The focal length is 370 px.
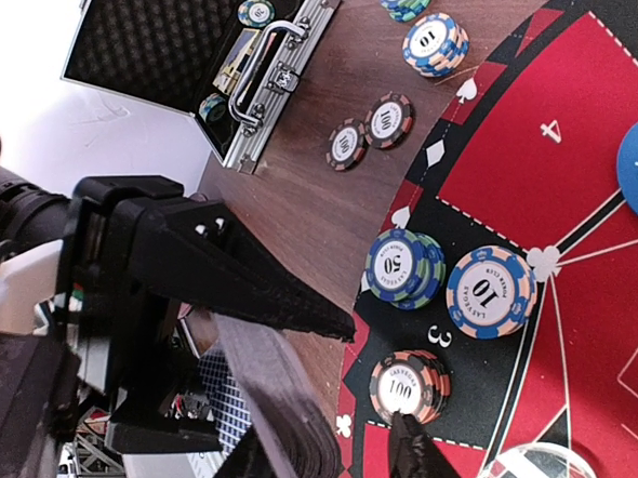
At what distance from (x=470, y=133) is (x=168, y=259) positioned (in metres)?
0.16

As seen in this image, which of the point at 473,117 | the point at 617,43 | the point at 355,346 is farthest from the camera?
the point at 355,346

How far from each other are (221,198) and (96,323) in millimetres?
333

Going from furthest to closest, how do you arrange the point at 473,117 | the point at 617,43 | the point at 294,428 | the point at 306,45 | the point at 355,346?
the point at 306,45 → the point at 355,346 → the point at 473,117 → the point at 617,43 → the point at 294,428

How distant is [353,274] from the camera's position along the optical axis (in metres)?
0.23

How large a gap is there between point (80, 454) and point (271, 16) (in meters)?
3.75

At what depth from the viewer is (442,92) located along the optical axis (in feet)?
0.66

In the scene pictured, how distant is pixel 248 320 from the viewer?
11.3cm

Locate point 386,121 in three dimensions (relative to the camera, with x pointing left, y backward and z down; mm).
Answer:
(-44, -230, -77)

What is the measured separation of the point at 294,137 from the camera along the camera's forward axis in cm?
32.2

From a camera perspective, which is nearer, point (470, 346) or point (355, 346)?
point (470, 346)

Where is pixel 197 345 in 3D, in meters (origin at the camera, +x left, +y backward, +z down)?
(0.150, -0.424, 0.131)

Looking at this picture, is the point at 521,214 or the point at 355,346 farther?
the point at 355,346

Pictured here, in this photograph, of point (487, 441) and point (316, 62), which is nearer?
point (487, 441)

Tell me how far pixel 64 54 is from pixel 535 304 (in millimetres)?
583

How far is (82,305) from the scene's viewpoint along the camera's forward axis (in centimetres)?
10.1

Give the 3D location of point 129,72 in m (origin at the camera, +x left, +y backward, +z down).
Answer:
(0.260, -0.420, -0.225)

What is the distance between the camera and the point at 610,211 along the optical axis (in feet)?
0.39

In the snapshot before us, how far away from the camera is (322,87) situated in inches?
11.87

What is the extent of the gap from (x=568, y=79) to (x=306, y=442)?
185mm

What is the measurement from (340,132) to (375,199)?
6.9cm

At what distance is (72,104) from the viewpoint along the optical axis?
420 mm

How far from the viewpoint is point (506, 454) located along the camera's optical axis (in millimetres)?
129
